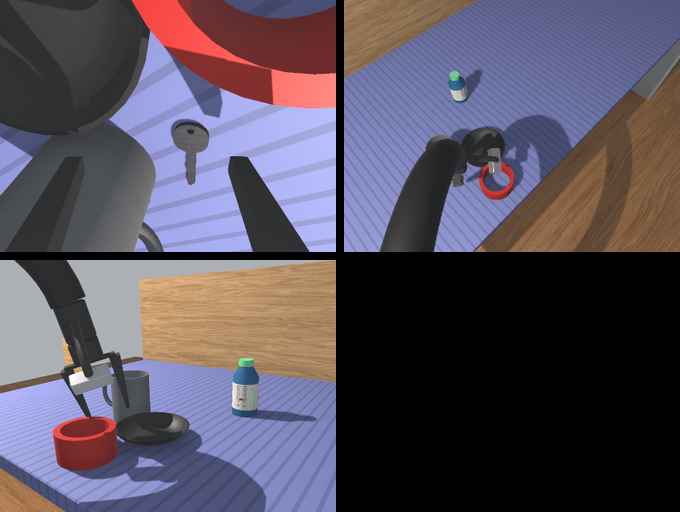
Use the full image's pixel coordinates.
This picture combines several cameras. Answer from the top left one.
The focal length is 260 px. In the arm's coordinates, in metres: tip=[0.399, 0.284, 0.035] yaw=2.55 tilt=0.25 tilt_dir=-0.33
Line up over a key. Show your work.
Key: pixel (191, 143)
Where the gripper would land: (169, 121)
Error right in the image ≈ 0.014 m
Error up in the image ≈ -0.011 m
Image right, in the arm's axes = (cos(yaw), sin(yaw)) = (cos(2.55), sin(2.55)) = (-0.830, 0.558)
Image up, in the arm's axes = (-sin(yaw), cos(yaw)) = (-0.558, -0.830)
Move = error right · image right + error up · image up = 0.014 · (-0.830, 0.558) + (-0.011) · (-0.558, -0.830) = (-0.005, 0.017) m
Goal = tip + move = (0.399, 0.284) + (-0.005, 0.017) = (0.394, 0.301) m
Length of the move = √((-0.005)² + 0.017²) = 0.018 m
Already lined up (within 0.02 m)? 0.018 < 0.02, so yes
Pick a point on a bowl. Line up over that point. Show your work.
Bowl: pixel (22, 17)
Where the gripper would land: (169, 121)
Error right in the image ≈ -0.075 m
Error up in the image ≈ 0.054 m
Image right, in the arm's axes = (cos(yaw), sin(yaw)) = (cos(2.55), sin(2.55)) = (-0.830, 0.558)
Image up, in the arm's axes = (-sin(yaw), cos(yaw)) = (-0.558, -0.830)
Move = error right · image right + error up · image up = -0.075 · (-0.830, 0.558) + 0.054 · (-0.558, -0.830) = (0.032, -0.087) m
Goal = tip + move = (0.399, 0.284) + (0.032, -0.087) = (0.431, 0.197) m
Length of the move = √(0.032² + (-0.087)²) = 0.093 m
Already lined up (within 0.02 m)? 0.093 ≥ 0.02, so no
